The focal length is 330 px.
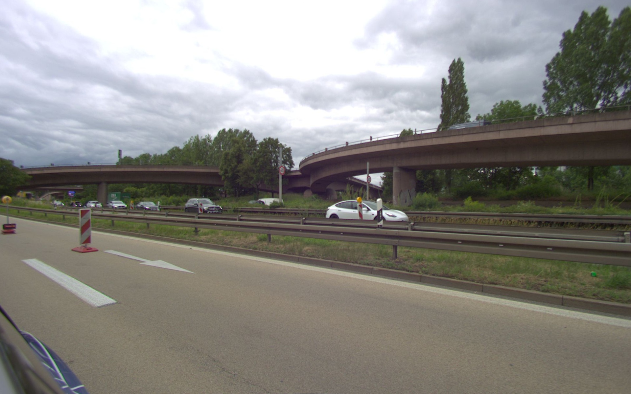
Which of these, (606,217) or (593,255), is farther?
(606,217)

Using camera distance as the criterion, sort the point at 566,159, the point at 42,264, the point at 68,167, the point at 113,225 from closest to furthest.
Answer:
the point at 42,264, the point at 113,225, the point at 566,159, the point at 68,167

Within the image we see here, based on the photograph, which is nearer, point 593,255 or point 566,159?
point 593,255

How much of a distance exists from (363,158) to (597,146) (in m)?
23.4

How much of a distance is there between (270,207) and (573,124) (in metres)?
22.9

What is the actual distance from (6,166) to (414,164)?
64709 mm

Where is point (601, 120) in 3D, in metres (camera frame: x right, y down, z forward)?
(19.32, -4.85, 21.79)

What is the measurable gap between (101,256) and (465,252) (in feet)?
30.0

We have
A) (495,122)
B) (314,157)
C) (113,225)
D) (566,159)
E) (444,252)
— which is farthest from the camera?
(314,157)

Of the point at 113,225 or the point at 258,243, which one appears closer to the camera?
the point at 258,243

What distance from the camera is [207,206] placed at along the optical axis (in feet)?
84.7

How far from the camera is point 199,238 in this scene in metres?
11.3

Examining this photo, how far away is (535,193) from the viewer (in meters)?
33.1

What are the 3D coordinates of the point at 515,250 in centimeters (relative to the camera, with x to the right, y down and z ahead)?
(330, 86, 529)

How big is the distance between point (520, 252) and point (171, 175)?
75623 mm

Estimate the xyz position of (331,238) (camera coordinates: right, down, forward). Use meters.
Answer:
(0.48, 0.96, 7.70)

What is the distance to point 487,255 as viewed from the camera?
6.43m

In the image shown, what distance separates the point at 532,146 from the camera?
26.8 meters

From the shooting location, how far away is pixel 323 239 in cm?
886

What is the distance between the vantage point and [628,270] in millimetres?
5316

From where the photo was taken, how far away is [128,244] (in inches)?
445

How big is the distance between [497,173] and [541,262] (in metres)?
45.5

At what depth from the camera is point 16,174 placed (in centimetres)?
5571
